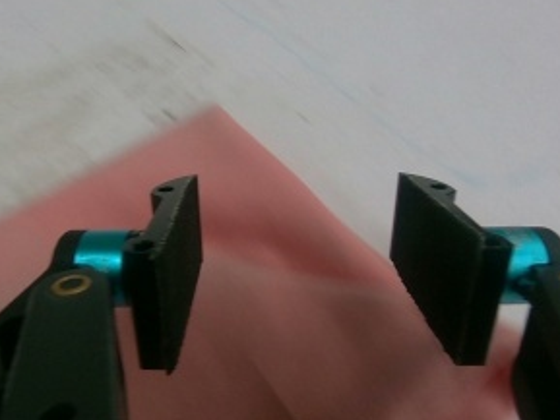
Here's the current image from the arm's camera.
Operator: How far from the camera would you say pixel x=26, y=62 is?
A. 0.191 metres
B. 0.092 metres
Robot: A
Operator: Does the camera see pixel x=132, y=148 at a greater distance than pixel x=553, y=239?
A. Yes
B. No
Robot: A
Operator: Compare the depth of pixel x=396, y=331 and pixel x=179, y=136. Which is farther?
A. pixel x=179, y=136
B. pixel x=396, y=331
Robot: A
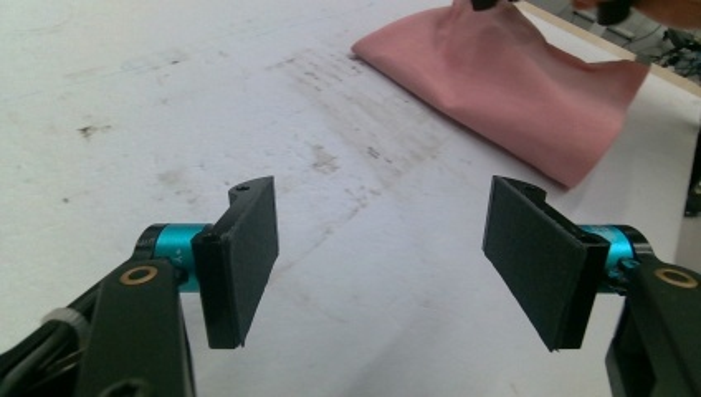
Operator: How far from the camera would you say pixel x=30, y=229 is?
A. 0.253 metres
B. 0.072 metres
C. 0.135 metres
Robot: C
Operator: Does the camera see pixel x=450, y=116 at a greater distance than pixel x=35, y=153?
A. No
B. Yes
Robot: B
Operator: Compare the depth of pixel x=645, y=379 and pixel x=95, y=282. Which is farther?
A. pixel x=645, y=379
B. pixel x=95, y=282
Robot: B
